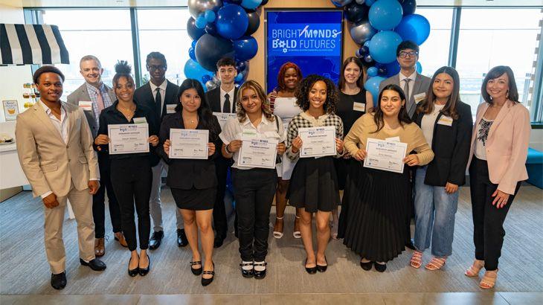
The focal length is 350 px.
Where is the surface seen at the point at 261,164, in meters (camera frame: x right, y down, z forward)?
(-0.07, 0.09, 2.62)

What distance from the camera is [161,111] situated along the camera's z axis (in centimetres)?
329

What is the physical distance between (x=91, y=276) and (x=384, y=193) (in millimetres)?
2482

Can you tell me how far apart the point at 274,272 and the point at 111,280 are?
1.32 metres

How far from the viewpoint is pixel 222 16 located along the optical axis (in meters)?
3.59

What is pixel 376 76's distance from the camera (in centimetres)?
393

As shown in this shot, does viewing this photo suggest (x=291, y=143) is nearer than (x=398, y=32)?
Yes

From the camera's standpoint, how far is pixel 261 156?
2.61 metres

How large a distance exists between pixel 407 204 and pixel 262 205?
115 cm

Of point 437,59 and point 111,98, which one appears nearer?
point 111,98

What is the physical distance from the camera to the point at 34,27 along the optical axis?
181 inches

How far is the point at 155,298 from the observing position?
2.63m

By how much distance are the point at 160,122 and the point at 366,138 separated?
173 centimetres

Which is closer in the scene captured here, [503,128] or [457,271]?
[503,128]

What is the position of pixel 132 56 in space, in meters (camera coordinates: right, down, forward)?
(-2.24, -1.54, 5.71)

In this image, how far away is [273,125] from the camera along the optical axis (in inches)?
105

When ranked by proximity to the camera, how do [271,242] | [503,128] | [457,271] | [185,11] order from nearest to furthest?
[503,128] < [457,271] < [271,242] < [185,11]

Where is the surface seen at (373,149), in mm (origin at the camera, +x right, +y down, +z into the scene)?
(758, -19, 2631)

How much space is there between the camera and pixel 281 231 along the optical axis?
3680mm

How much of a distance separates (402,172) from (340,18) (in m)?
2.35

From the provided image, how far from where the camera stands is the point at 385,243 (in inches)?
112

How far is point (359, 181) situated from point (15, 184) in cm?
376

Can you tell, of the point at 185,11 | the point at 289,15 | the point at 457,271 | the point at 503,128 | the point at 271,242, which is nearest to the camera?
the point at 503,128
